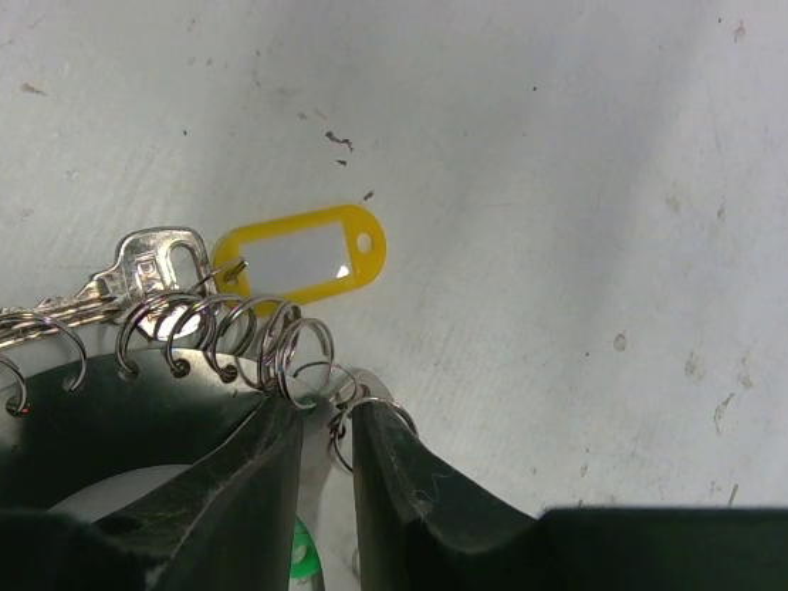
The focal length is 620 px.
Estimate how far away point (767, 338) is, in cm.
27.2
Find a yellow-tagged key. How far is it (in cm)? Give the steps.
Pixel: (313, 255)
Opposite edges: (291, 216), (310, 302)
Apparent span = √((310 - 291)² + (302 - 216)²) = 88 px
Physical span ≈ 2.2 cm
Depth = focal length · physical span / apparent span = 620 · 2.2 / 88 = 15.5 cm
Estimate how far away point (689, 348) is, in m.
0.244
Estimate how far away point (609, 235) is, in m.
0.215
